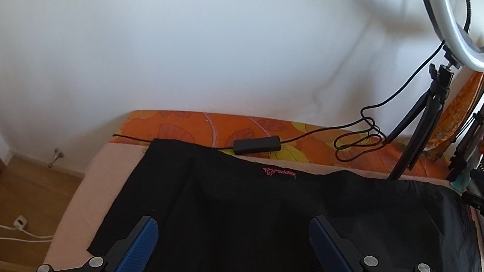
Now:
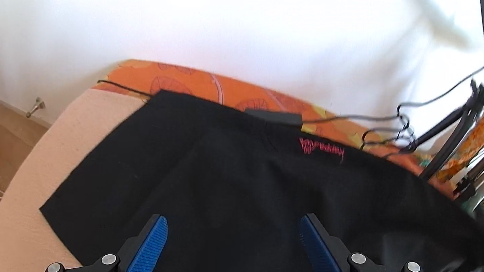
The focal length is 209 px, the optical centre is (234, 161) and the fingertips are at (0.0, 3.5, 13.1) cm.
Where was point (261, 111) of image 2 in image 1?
[247, 140]
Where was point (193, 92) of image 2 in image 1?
[192, 133]
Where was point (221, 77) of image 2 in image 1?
[212, 115]
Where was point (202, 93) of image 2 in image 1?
[199, 133]
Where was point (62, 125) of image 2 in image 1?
[94, 177]
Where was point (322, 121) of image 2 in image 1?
[300, 137]
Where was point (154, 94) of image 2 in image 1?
[152, 142]
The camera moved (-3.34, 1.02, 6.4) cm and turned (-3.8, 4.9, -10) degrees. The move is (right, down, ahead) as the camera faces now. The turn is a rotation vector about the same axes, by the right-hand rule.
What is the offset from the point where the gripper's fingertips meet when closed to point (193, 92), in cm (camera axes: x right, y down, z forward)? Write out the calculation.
In image 1: (192, 133)
Lens distortion: too large to triangulate
Estimated depth ≈ 26.0 cm
Right of the camera ≈ -5.3 cm
Down from the camera ≈ -9.0 cm
From the fingertips = (right, down, depth) − fingertips = (-5.3, -9.0, 26.0) − (0.0, 3.5, 13.1) = (-5.3, -12.5, 12.9) cm
Between the fingers? no
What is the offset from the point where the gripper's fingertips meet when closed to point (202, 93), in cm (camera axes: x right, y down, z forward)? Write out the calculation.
In image 1: (199, 133)
Lens distortion: too large to triangulate
Estimated depth ≈ 26.3 cm
Right of the camera ≈ -4.2 cm
Down from the camera ≈ -9.0 cm
From the fingertips = (right, down, depth) − fingertips = (-4.2, -9.0, 26.3) − (0.0, 3.5, 13.1) = (-4.2, -12.5, 13.2) cm
Between the fingers? no
